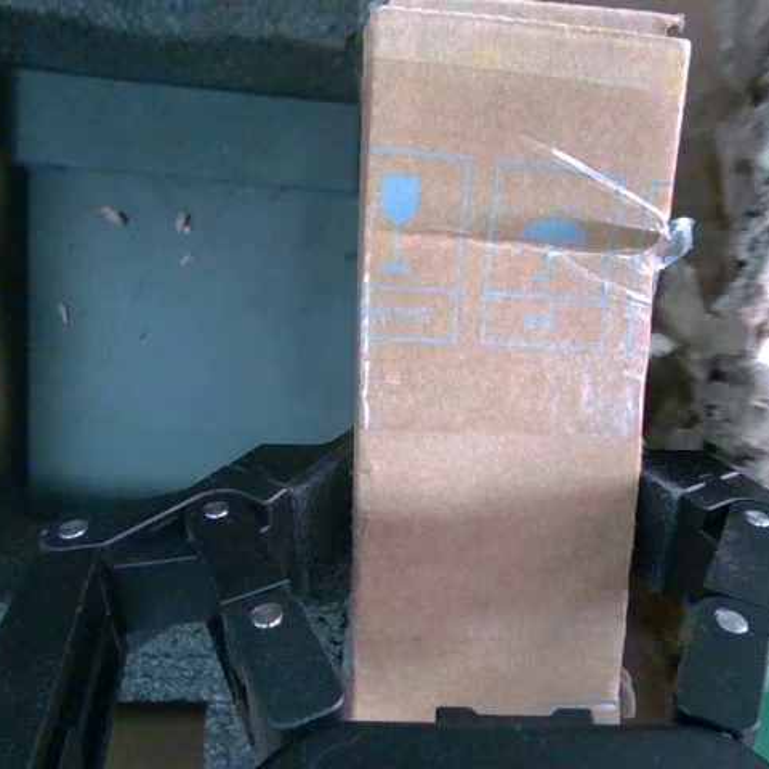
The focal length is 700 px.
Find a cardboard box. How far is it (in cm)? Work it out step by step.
Pixel: (521, 92)
Edge pixels: (362, 358), (645, 364)
Apparent span = sqrt((645 - 362)^2 + (364 - 358)^2) = 283 px
Physical span ≈ 4.9 cm
Distance = focal length * physical span / apparent span = 700 * 4.9 / 283 = 12.1 cm
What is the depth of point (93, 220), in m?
0.331
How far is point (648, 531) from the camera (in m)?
0.126
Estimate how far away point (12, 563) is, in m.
0.290
